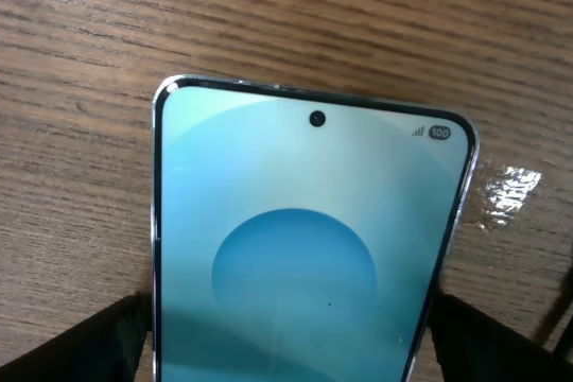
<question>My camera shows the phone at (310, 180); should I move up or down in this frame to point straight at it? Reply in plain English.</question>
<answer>Go up to aim at the phone.</answer>
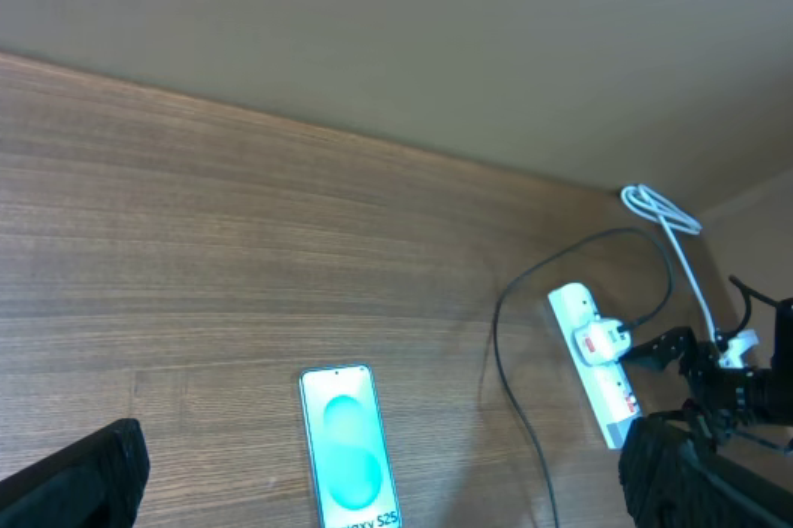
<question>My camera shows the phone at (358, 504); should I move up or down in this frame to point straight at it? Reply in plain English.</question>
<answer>Go down to aim at the phone.</answer>
